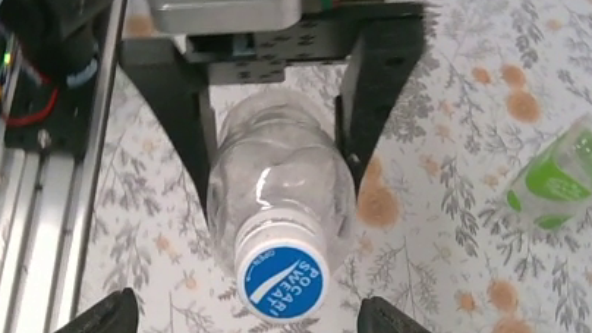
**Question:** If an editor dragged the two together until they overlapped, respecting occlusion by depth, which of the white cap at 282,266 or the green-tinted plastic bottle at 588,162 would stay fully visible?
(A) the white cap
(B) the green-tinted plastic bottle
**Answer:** A

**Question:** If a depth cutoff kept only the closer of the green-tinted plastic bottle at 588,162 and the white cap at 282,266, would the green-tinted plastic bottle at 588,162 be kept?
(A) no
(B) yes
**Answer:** A

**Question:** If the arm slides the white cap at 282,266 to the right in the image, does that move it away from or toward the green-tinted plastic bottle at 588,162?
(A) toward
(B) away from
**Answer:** A

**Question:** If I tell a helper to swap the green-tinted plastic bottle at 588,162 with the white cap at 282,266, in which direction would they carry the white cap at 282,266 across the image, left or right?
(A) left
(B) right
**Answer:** B

